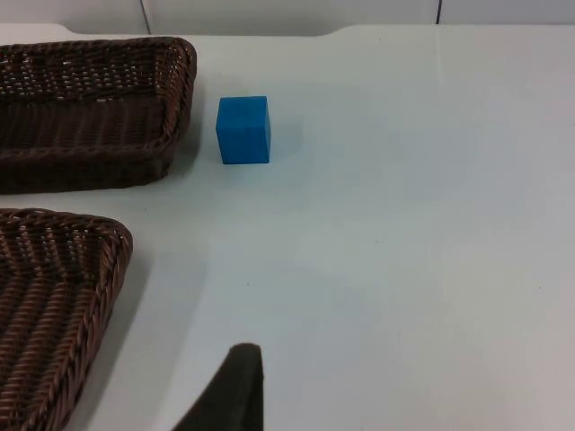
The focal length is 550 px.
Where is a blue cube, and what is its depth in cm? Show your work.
Pixel: (242, 130)
Edge pixels: (243, 97), (243, 163)
Apparent size = 163 − 97 = 66 px
True size ≈ 6.7 cm
Distance from the camera = focal length × true size / apparent size = 550 × 6.7 / 66 = 55.8 cm
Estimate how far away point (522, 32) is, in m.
0.701
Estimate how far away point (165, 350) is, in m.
0.436
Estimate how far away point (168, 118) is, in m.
0.535
